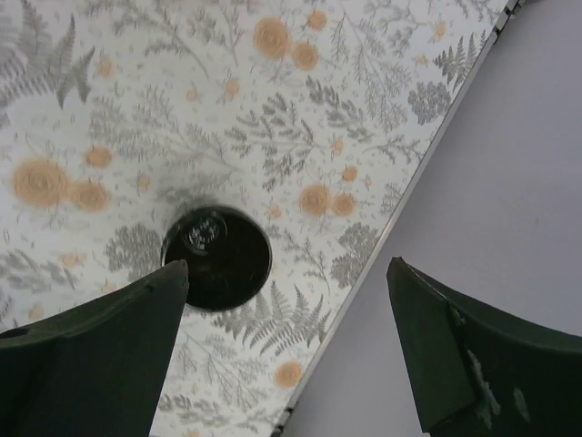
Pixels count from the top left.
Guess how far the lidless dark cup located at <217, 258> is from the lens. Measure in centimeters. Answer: 31.3 centimeters.
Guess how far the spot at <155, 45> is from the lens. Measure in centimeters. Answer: 33.2 centimeters.
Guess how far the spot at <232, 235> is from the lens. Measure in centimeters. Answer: 31.2 centimeters.
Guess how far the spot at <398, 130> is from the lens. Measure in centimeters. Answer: 44.9 centimeters.
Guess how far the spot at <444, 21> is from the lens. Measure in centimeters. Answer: 43.6 centimeters.
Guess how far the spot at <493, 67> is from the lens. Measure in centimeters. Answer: 48.7 centimeters.
